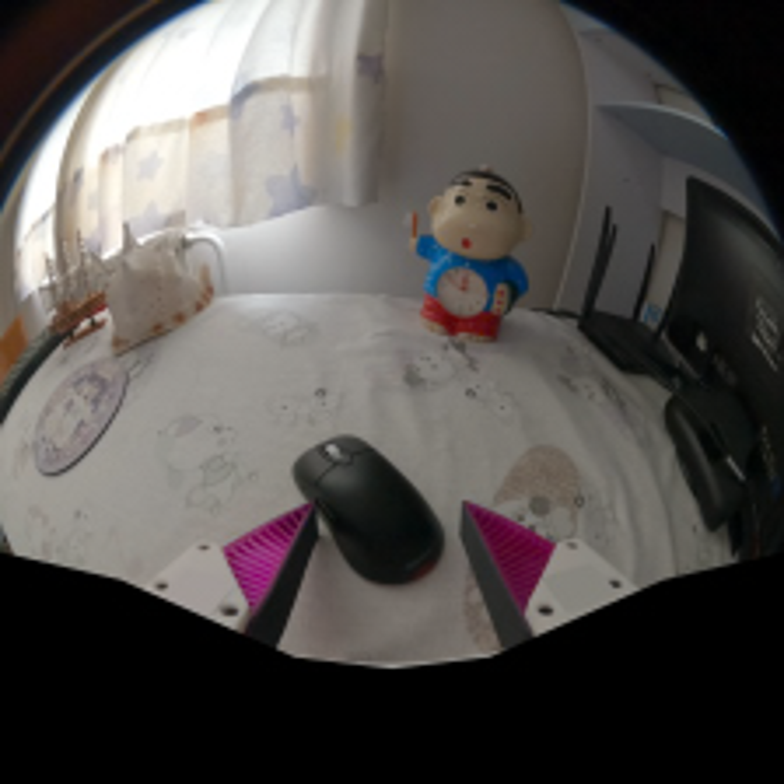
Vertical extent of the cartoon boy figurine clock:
204 millimeters
